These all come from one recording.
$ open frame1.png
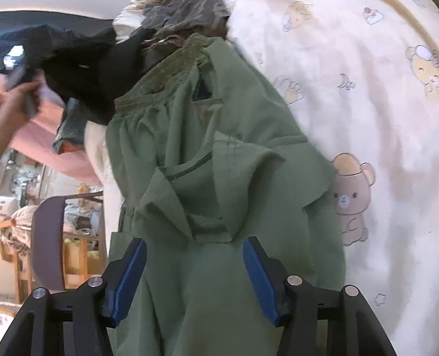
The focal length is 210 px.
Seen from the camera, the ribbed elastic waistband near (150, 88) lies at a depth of 39.7 centimetres.
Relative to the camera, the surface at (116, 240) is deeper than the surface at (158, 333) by 16.2 centimetres.
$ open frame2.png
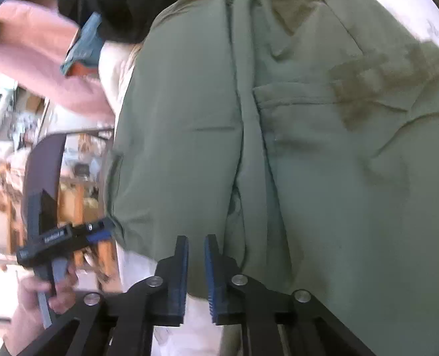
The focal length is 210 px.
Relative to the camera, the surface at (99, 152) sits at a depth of 194.7 centimetres.
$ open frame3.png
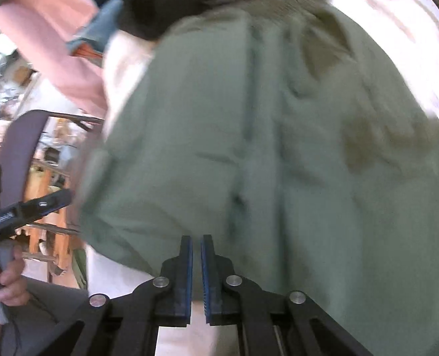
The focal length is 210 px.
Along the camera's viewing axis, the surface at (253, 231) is 17.3 centimetres out.
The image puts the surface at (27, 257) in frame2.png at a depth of 17.2 centimetres.
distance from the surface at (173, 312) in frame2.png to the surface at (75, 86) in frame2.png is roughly 86.8 centimetres
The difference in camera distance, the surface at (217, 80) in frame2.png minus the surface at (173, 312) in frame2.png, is 12.4 centimetres.
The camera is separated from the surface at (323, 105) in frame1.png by 16.2 centimetres.
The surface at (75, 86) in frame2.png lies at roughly 60.0 centimetres from the camera.
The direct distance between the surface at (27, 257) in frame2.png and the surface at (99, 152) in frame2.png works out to 208.9 centimetres.
